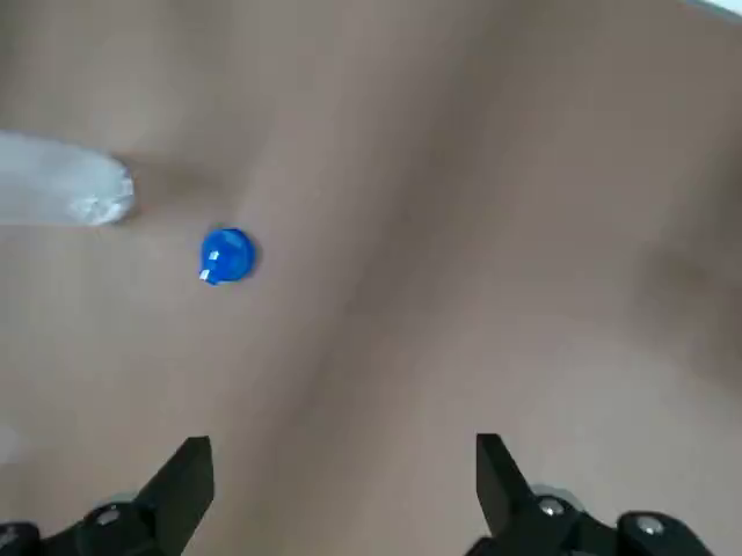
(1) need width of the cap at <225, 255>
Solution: 6.4 cm
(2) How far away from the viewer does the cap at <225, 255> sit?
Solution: 51.0 cm
